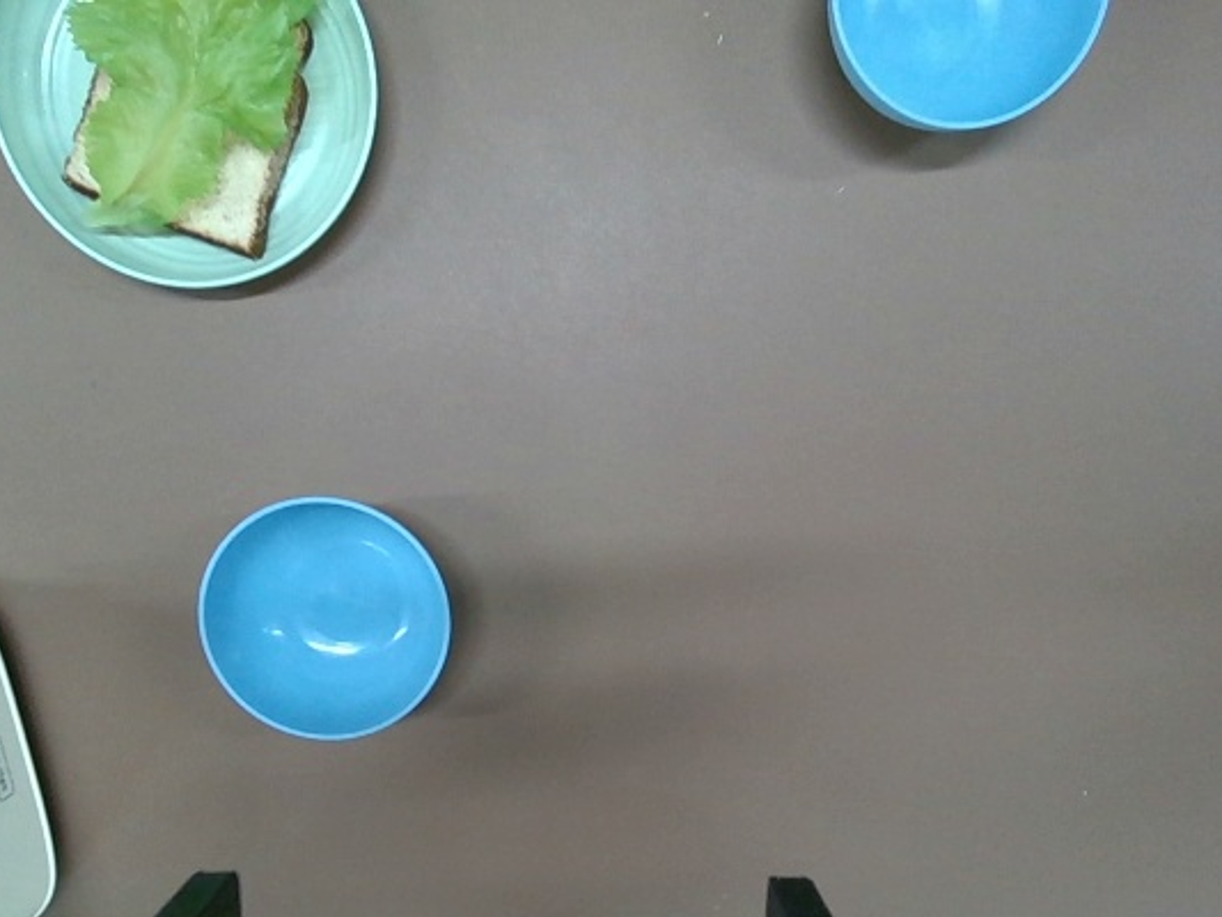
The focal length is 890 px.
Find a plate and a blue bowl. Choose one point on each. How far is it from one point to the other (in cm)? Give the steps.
Plate: at (35, 69), depth ≈ 45.6 cm
Blue bowl: at (324, 606), depth ≈ 50.9 cm
Gap in the image plane ≈ 31.2 cm
Depth gap = 50.9 − 45.6 = 5.3 cm
Total distance = √(gap in the image plane² + depth gap²) = √(31.2² + 5.3²) = 31.6 cm
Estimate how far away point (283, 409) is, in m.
0.50
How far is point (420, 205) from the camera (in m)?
0.48
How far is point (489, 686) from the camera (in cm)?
53.7
